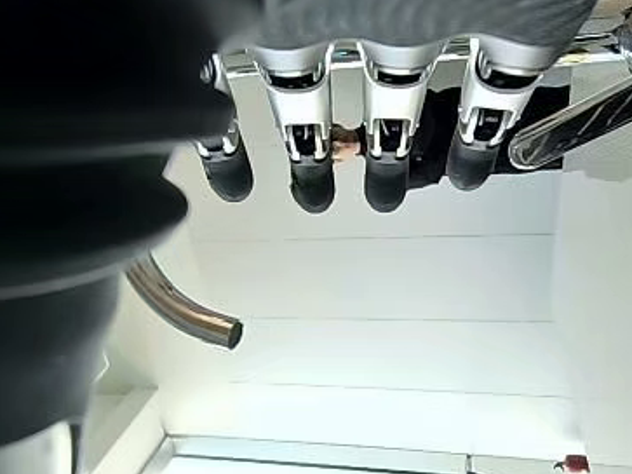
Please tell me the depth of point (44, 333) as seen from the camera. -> 6.6 cm
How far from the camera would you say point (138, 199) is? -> 6.8 cm
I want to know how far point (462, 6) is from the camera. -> 8.5 cm
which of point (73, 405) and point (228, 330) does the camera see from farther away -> point (228, 330)
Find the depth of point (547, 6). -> 8.5 cm
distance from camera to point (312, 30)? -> 8.7 cm
